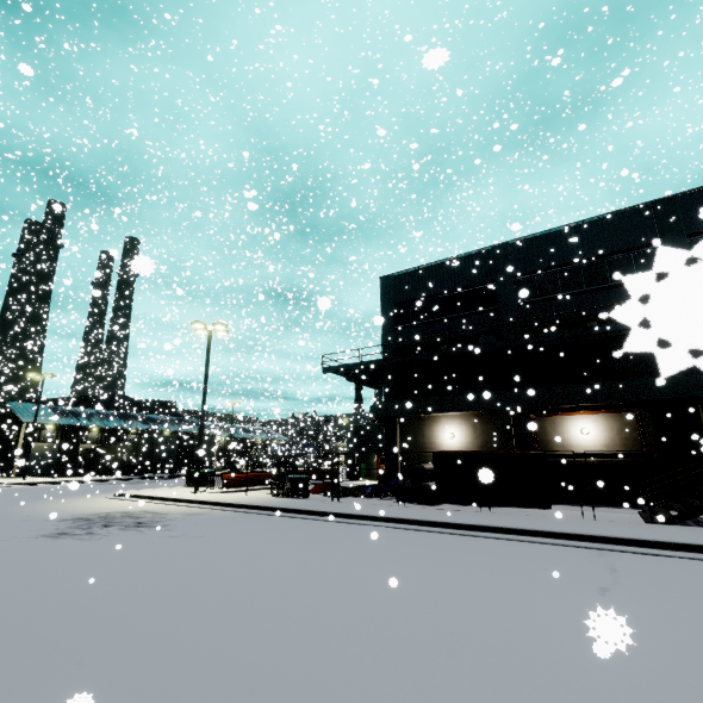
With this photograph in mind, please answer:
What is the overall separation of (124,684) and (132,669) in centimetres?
31

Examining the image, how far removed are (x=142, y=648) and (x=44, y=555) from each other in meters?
6.34

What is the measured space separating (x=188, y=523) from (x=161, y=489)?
1304 centimetres

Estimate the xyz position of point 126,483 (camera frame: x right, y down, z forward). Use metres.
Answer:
(-20.20, 11.90, 33.39)

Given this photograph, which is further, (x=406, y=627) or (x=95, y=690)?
(x=406, y=627)

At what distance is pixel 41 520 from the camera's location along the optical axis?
13.5 metres

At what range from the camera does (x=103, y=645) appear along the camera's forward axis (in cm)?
441

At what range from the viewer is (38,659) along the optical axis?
13.4 feet

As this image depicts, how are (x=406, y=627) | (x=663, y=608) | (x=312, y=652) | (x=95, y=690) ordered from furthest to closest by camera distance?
(x=663, y=608)
(x=406, y=627)
(x=312, y=652)
(x=95, y=690)

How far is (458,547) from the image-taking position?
9.48m

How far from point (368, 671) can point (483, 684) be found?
1.14 m

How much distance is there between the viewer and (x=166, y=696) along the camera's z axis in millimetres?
3451

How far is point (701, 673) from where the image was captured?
3.96 metres

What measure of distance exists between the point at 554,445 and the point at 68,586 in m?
21.2

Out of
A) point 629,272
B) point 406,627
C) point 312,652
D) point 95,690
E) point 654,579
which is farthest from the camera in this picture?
point 629,272

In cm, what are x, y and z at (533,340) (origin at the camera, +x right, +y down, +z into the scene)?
(900, -51, 1924)

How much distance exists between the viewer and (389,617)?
5263 mm

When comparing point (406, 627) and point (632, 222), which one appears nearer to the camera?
point (406, 627)

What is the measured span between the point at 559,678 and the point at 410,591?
281 centimetres

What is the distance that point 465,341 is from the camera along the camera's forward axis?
24350 mm

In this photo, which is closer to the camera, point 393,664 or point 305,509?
point 393,664

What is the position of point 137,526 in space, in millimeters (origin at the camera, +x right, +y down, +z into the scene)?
(-7101, 5816, 12305)

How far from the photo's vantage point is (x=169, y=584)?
6596 millimetres
